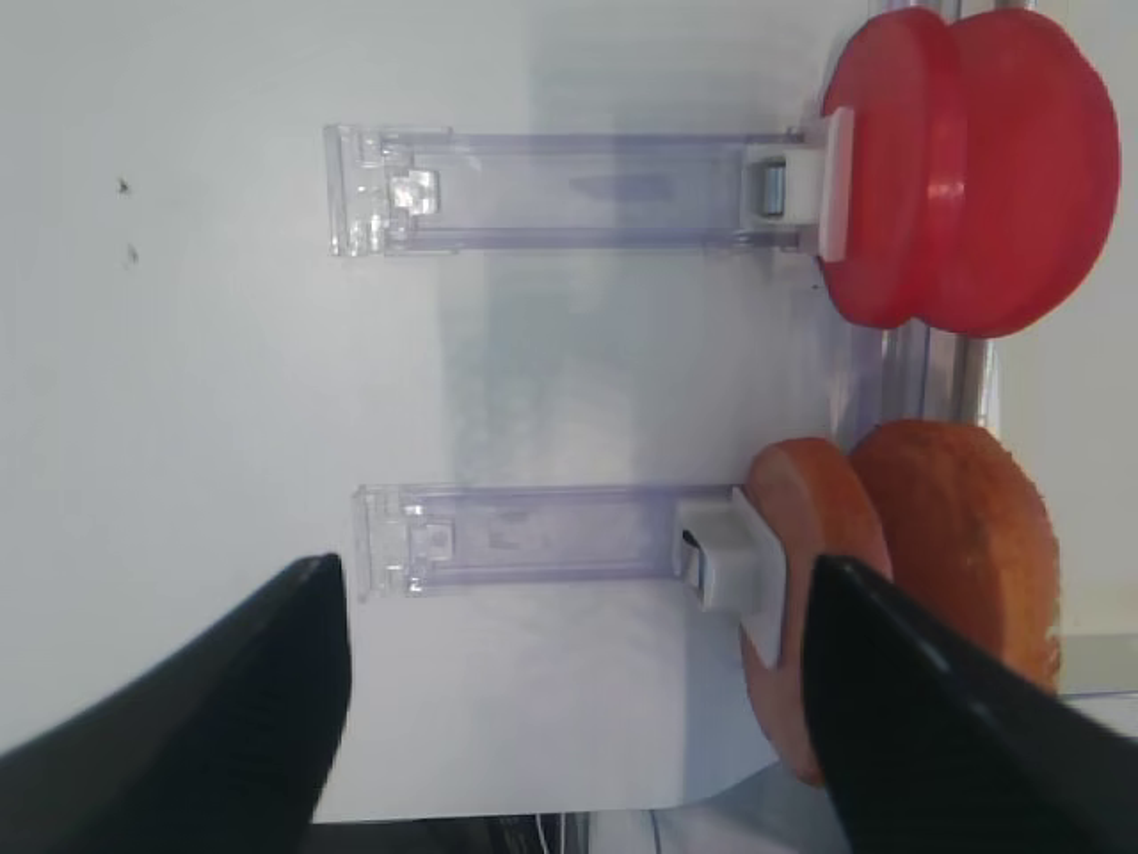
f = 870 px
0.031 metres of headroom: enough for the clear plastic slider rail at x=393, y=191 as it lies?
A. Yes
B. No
B
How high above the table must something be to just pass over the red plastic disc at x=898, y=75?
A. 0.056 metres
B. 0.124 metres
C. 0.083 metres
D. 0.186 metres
C
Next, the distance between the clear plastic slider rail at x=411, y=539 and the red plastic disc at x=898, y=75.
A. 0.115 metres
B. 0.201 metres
B
